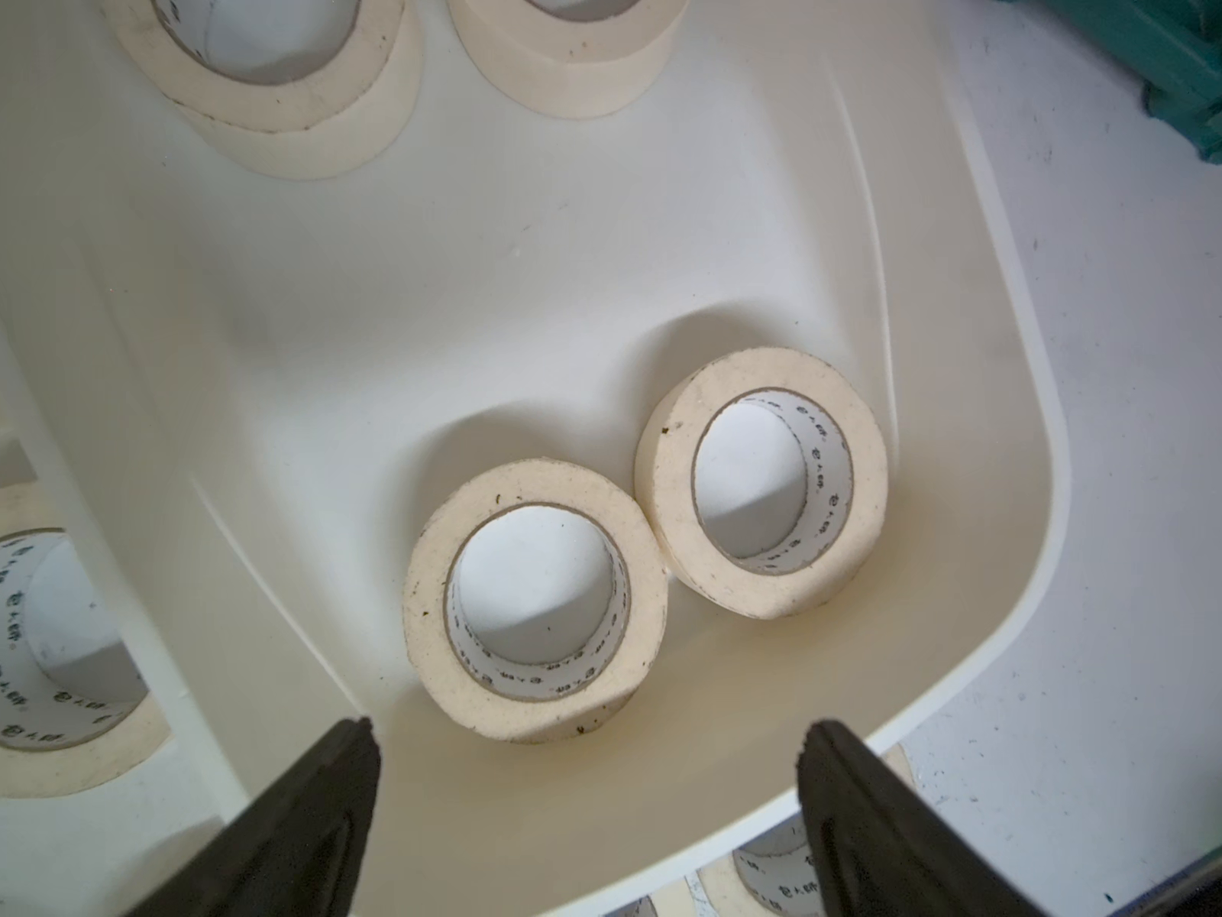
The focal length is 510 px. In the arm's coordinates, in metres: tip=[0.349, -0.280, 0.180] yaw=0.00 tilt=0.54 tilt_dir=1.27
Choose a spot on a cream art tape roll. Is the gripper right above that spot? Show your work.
Cream art tape roll: pixel (575, 65)
Spot straight below the gripper: (535, 582)
Error right in the image ≈ 0.015 m
Error up in the image ≈ 0.215 m
Image right, in the arm's axes = (cos(yaw), sin(yaw)) = (cos(0.00), sin(0.00)) = (1.000, 0.000)
Image up, in the arm's axes = (-sin(yaw), cos(yaw)) = (0.000, 1.000)
Move = error right * image right + error up * image up = 0.015 * (1.000, 0.000) + 0.215 * (0.000, 1.000) = (0.015, 0.215) m
Target = tip + move = (0.349, -0.280) + (0.015, 0.215) = (0.364, -0.065) m
Length of the move = sqrt(0.015^2 + 0.215^2) = 0.216 m
Lined up (within 0.02 m)? 0.216 >= 0.02, so no
